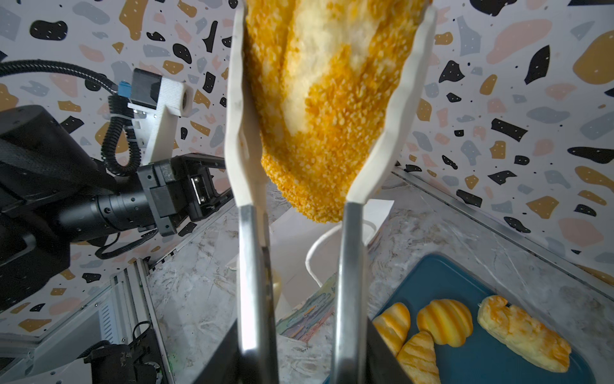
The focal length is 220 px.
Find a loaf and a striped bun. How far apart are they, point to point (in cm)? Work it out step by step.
Loaf: pixel (508, 323), depth ≈ 35.4 cm
Striped bun: pixel (444, 317), depth ≈ 37.4 cm
Offset in the image plane ≈ 9.3 cm
Depth offset = 37.4 − 35.4 = 2.0 cm
Straight-line distance = √(offset in the image plane² + depth offset²) = √(9.3² + 2.0²) = 9.5 cm
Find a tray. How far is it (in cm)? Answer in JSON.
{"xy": [483, 362], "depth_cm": 36.4}
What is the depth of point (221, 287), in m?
0.543
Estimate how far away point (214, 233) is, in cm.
64.4
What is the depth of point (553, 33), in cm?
28.4
